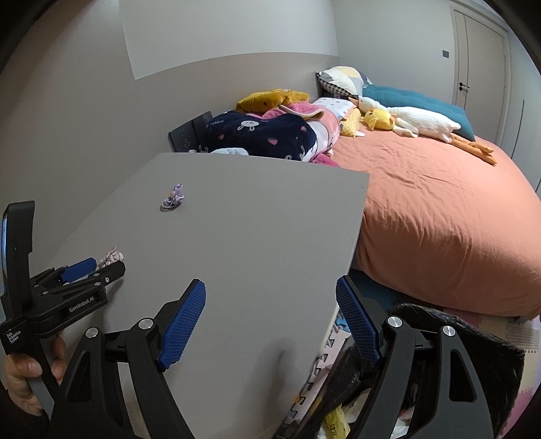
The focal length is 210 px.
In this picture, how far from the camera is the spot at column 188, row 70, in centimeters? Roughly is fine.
44 cm
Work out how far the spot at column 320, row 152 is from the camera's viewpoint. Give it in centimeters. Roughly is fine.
68 cm
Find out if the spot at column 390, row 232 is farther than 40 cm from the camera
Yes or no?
yes
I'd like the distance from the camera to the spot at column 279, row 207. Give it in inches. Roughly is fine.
10 in
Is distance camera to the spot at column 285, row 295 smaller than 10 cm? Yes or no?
no
